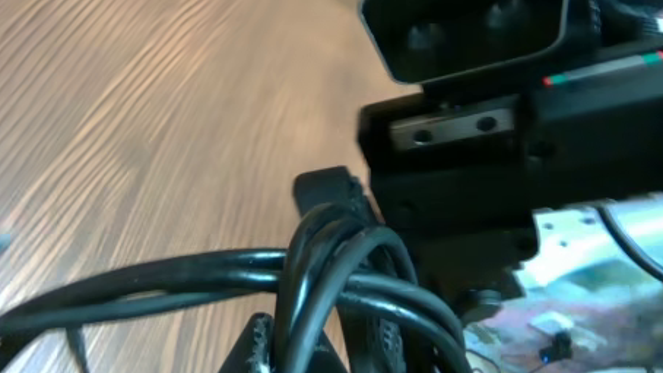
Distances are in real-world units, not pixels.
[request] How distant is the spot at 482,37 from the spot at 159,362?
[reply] 37.0 centimetres.
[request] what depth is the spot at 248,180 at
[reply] 53.8 centimetres.
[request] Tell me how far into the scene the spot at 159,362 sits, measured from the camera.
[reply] 38.6 centimetres.
